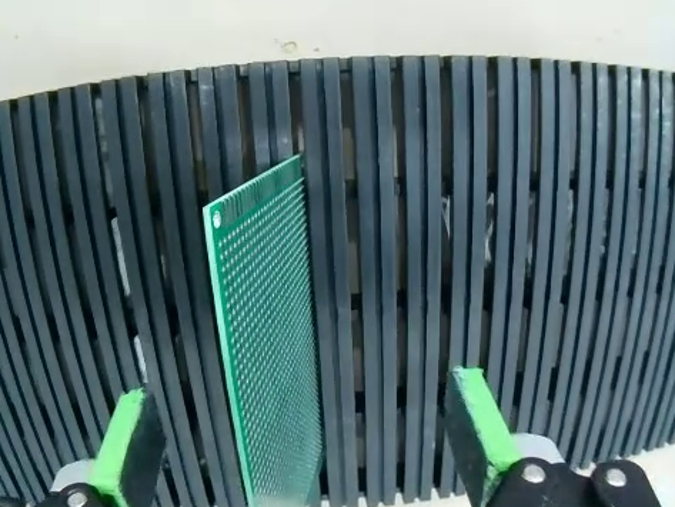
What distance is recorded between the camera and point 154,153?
15.8 cm

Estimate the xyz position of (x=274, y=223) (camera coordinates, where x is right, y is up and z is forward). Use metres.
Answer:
(-0.016, 0.008, 0.133)

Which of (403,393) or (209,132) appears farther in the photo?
(403,393)

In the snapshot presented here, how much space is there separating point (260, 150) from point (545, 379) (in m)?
0.139

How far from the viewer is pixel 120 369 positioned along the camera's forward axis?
17.6 cm

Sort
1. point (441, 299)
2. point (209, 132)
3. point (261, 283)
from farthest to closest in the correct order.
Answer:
point (441, 299)
point (209, 132)
point (261, 283)

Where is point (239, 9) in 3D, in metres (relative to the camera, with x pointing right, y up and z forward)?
(-0.034, 0.084, 0.163)

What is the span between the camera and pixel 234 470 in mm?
193

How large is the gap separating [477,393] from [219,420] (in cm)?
10.5

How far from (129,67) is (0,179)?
0.060 metres

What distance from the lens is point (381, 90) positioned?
6.08 inches

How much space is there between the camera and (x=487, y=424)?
0.111 metres

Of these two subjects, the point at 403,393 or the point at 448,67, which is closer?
the point at 448,67

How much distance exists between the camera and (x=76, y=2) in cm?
15.6

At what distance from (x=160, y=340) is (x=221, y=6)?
0.119 m

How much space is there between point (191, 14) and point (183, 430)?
0.153 meters

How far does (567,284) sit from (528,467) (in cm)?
10.8

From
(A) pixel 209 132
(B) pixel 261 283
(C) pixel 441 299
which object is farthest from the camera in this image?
(C) pixel 441 299

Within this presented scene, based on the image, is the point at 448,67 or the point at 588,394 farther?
the point at 588,394

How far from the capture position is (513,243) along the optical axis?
0.174 metres

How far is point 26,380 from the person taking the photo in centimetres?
17.3

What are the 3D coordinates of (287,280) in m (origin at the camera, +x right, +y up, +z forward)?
(-0.014, -0.008, 0.145)

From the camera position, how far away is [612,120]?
0.543 ft
